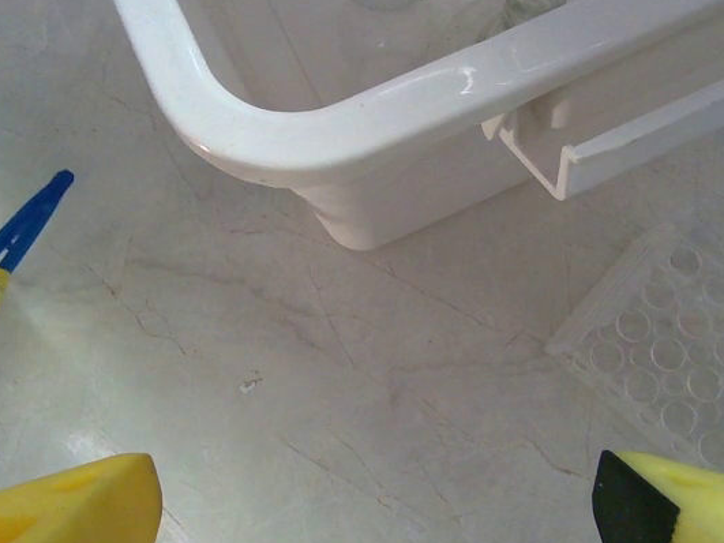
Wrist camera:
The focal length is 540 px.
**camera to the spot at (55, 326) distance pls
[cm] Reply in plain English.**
From the viewpoint of this photo, the spot at (55, 326) is 28.1 cm away.

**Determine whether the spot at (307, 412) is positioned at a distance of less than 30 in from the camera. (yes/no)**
yes

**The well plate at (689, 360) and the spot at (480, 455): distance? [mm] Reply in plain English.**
The well plate at (689, 360) and the spot at (480, 455) sit about 102 mm from each other.

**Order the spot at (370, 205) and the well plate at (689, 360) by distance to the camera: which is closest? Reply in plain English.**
Comparing how far the spot at (370, 205) and the well plate at (689, 360) are from the camera, the nearer is the spot at (370, 205).

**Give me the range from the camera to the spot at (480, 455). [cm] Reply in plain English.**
The distance from the camera to the spot at (480, 455) is 25.4 cm.

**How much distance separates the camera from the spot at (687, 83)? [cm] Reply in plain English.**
The spot at (687, 83) has a depth from the camera of 11.7 cm.

